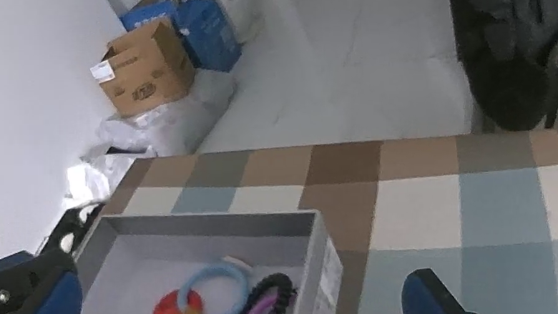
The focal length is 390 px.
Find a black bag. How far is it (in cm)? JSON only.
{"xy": [522, 19], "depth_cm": 29.6}
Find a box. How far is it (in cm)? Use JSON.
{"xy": [145, 70], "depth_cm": 112.4}
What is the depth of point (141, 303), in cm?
28.9
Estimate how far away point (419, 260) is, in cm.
22.1
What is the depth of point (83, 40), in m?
1.173
